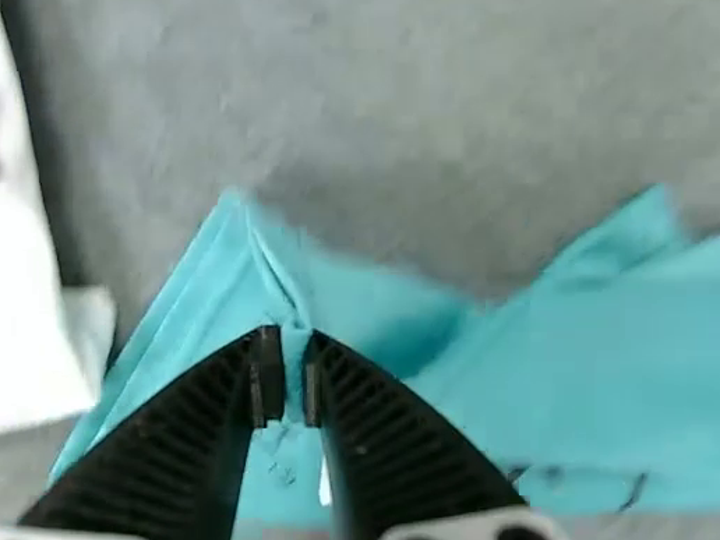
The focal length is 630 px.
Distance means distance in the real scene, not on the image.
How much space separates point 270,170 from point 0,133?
100 mm

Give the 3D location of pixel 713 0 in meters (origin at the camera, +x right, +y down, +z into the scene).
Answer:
(0.149, -0.114, 0.276)

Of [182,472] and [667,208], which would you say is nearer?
[182,472]

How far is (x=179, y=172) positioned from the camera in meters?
0.248

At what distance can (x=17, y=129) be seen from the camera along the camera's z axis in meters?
0.224

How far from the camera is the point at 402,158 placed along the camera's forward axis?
0.264 metres

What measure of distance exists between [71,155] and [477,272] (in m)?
0.173

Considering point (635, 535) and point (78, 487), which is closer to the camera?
point (78, 487)

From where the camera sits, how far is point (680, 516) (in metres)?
0.322

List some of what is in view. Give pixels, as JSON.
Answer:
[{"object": "teal shirt", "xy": [553, 362]}]

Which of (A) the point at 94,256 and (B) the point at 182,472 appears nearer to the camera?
(B) the point at 182,472

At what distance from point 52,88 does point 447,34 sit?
0.519 feet

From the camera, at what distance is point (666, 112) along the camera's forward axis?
279 mm

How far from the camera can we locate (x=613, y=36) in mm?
271

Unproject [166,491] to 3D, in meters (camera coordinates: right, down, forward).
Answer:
(-0.026, 0.030, 0.086)

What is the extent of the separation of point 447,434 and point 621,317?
7.55 inches

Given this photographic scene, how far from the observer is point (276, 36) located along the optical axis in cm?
24.7

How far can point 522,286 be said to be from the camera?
0.916ft
